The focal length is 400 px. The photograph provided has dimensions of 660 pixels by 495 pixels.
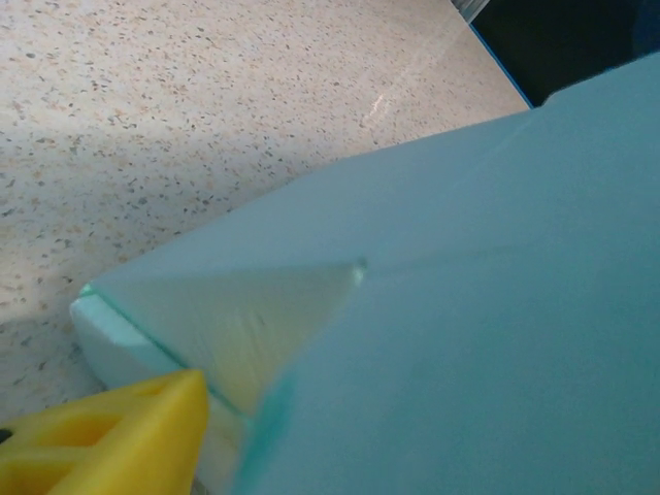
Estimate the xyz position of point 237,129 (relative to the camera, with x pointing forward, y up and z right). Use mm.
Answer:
(236, 69, -54)

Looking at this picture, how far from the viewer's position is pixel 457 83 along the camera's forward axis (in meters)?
0.475

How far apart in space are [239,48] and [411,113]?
16.6 centimetres

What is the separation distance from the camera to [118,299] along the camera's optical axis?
0.386ft

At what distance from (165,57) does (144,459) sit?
23.4 cm

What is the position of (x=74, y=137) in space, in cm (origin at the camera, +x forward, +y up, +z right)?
(17.8, 4.9, -11.4)

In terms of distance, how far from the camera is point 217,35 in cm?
27.1

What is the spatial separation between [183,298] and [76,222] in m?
0.092

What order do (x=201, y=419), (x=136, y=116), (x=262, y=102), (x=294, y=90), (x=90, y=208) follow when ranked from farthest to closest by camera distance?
(x=294, y=90) → (x=262, y=102) → (x=136, y=116) → (x=90, y=208) → (x=201, y=419)

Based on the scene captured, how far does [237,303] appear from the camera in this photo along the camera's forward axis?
90mm

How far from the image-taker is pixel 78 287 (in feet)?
0.486

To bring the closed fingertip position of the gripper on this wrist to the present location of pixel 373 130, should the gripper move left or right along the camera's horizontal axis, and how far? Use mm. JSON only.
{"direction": "right", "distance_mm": 33}

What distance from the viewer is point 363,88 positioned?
13.53 inches

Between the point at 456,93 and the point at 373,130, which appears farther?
the point at 456,93

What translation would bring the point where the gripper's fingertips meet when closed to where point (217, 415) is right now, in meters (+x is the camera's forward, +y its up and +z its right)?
(0.004, -0.007, -0.029)

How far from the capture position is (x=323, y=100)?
301mm

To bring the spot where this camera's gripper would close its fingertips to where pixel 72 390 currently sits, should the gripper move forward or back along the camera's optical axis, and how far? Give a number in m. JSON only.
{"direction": "forward", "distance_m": 0.038}

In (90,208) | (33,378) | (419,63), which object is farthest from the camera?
(419,63)

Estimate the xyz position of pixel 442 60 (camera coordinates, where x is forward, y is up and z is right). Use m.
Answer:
(0.488, 0.228, 0.138)

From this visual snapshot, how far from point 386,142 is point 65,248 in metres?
0.235

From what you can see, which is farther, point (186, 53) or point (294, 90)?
point (294, 90)

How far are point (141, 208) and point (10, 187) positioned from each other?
0.047 meters

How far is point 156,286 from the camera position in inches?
4.10

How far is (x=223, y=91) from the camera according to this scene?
0.247 metres

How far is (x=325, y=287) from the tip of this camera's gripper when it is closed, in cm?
2.9

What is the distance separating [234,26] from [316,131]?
0.331 ft

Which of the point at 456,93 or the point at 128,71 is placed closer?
the point at 128,71
